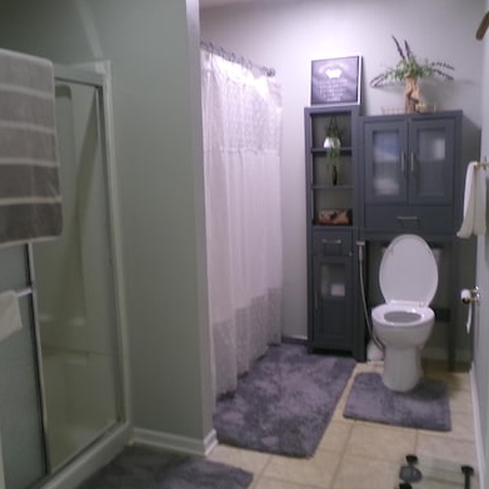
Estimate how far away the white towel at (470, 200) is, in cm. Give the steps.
Edge pixels: (478, 161), (466, 238)
True size ≈ 38.9 cm
Apparent size = √((478 - 466)² + (238 - 161)²) = 78 px
Focal length ≈ 520 px
Depth = focal length × true size / apparent size = 520 × 38.9 / 78 = 259.3 cm
